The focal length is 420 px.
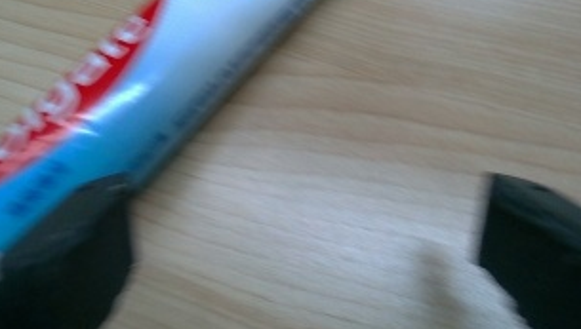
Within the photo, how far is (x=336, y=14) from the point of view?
0.540ft

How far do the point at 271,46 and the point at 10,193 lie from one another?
0.10 m

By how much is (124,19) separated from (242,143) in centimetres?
8.1

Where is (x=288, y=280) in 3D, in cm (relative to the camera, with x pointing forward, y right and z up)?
(12.5, -0.1, -3.5)

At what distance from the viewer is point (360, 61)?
0.15 metres

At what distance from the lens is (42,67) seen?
16.5 centimetres

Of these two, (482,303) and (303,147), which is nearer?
(482,303)

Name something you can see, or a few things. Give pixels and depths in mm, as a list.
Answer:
- tube [153,84]: 121 mm

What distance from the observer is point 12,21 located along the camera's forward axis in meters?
0.18

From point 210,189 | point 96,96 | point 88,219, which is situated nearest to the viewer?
point 88,219

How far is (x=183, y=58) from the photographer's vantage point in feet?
0.41

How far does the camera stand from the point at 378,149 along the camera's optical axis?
0.14m

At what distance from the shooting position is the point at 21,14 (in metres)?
0.18

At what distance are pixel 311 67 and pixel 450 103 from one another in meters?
0.05

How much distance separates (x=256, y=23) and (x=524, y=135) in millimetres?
96

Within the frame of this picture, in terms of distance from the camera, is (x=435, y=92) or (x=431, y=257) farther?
(x=435, y=92)

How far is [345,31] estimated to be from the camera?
6.35 inches

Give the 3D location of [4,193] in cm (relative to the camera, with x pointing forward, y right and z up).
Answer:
(10.2, -7.4, -0.7)
